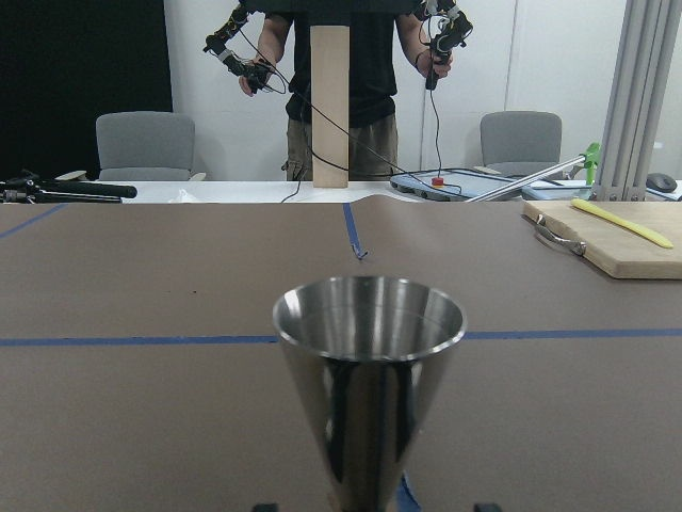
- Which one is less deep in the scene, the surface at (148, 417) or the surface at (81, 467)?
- the surface at (81, 467)
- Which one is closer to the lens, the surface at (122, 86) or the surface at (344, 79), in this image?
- the surface at (344, 79)
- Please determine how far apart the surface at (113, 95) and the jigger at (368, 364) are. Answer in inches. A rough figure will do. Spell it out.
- one hundred one inches
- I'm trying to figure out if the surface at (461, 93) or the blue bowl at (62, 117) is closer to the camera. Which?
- not in this picture
